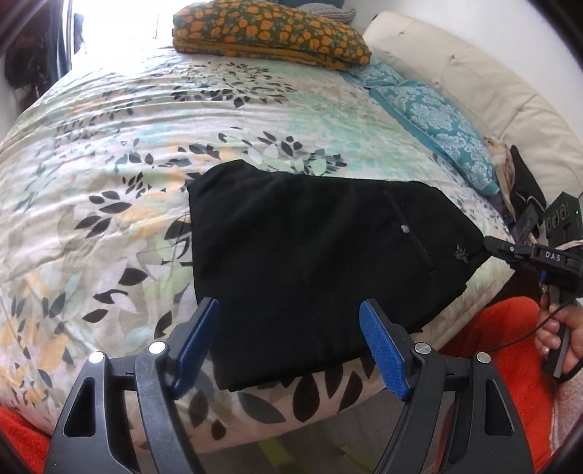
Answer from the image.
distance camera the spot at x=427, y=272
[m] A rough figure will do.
0.22 m
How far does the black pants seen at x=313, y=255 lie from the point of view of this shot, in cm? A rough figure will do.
21 cm
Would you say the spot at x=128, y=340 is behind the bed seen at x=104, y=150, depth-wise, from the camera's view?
nope
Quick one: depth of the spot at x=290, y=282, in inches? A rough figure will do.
8 in
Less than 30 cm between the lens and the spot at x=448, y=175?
nope
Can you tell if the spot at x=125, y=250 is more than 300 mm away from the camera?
nope
